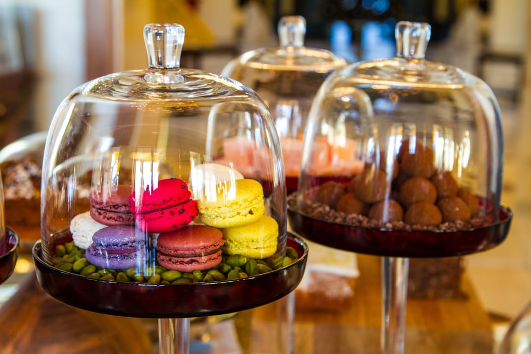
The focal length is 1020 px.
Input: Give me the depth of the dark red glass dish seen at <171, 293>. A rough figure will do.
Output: The dark red glass dish seen at <171, 293> appears at a camera distance of 0.67 meters.
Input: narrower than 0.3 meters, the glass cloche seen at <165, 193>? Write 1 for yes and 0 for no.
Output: 1
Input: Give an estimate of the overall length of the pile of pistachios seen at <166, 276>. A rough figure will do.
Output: A ruler laid along the pile of pistachios seen at <166, 276> would read about 0.16 meters.
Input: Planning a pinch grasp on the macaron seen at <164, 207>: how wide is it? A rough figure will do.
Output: To grasp the macaron seen at <164, 207>, the gripper must open about 0.04 meters.
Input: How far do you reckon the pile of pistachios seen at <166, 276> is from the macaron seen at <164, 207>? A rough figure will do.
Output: The 3D distance between the pile of pistachios seen at <166, 276> and the macaron seen at <164, 207> comes to 0.05 meters.
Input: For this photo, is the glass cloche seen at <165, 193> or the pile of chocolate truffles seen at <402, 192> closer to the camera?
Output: Of the glass cloche seen at <165, 193> and the pile of chocolate truffles seen at <402, 192>, the camera is closer to the glass cloche.
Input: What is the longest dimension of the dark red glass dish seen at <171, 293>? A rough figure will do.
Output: The true length of the dark red glass dish seen at <171, 293>, not its pixel size, is 0.16 meters.
